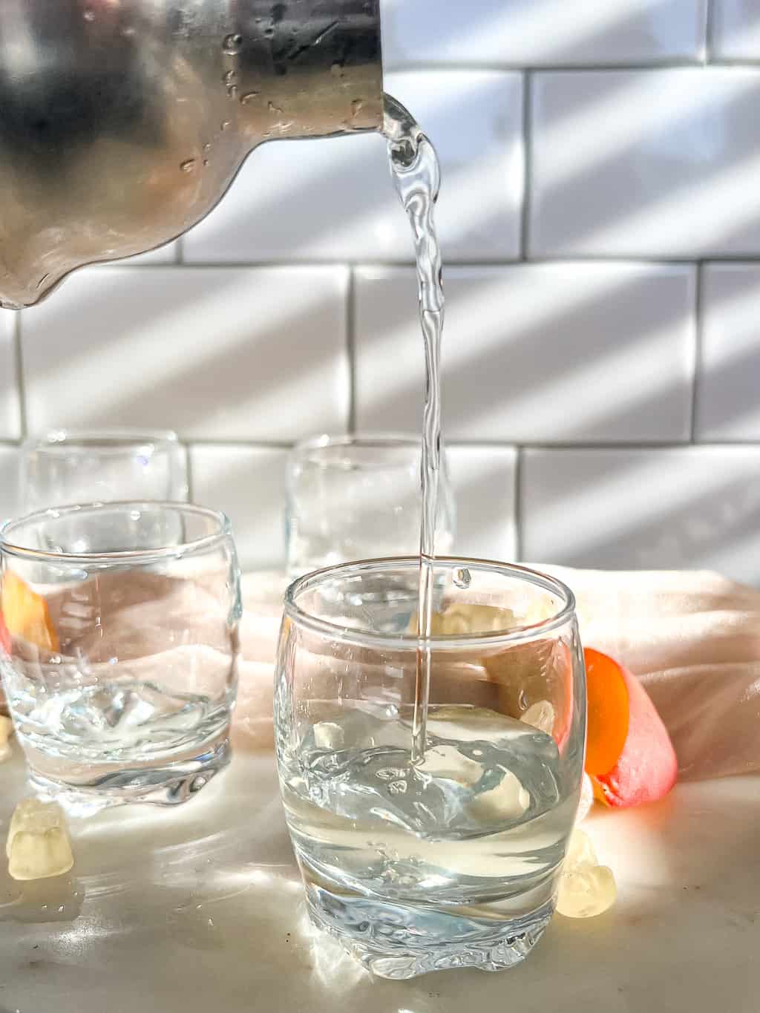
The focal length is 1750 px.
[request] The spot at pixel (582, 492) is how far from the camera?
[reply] Looking through the camera, the spot at pixel (582, 492) is about 73.4 centimetres away.
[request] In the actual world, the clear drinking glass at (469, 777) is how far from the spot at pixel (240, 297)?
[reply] A straight line from the clear drinking glass at (469, 777) to the spot at pixel (240, 297) would be 33.9 centimetres long.
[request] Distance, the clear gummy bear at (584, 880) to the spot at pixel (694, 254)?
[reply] The direct distance between the clear gummy bear at (584, 880) and the spot at pixel (694, 254) works out to 33.2 centimetres.
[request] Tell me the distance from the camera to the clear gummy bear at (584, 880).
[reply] Along the camera's viewing axis, the clear gummy bear at (584, 880) is 44.5 centimetres out.
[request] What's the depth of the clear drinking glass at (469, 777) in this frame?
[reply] Relative to the camera, the clear drinking glass at (469, 777) sits at a depth of 42.5 centimetres.
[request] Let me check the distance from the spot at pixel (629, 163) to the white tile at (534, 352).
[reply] From the spot at pixel (629, 163) to the white tile at (534, 352) it is 8.4 centimetres.
